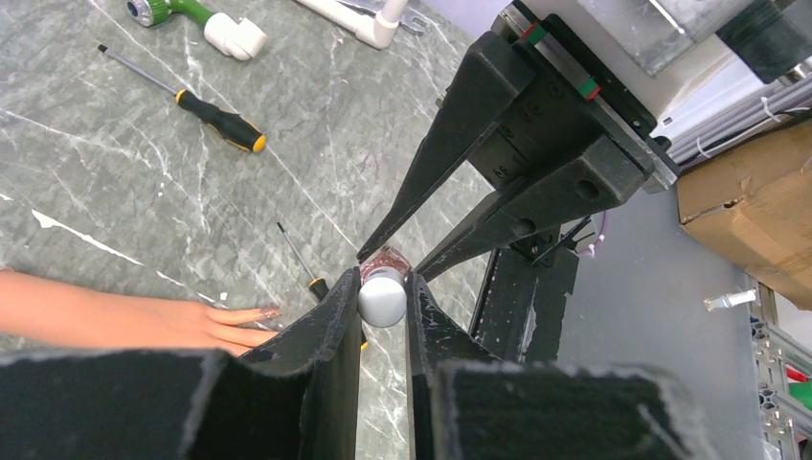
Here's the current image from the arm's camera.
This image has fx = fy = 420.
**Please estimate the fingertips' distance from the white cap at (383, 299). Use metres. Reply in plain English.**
Straight-line range from the fingertips to the white cap at (383, 299): 0.025 m.

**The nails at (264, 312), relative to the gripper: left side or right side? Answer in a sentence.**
Relative to the end effector, the nails at (264, 312) falls on the left.

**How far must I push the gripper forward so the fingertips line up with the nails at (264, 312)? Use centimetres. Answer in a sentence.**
The nails at (264, 312) lies ahead of the gripper tips, along the gripper axis, by 10.4 cm.

